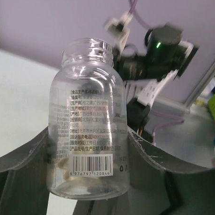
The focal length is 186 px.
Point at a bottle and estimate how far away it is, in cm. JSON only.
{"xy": [88, 106], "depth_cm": 10.5}
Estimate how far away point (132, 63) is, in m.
0.397
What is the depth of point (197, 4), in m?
0.638
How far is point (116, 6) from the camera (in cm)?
70.6
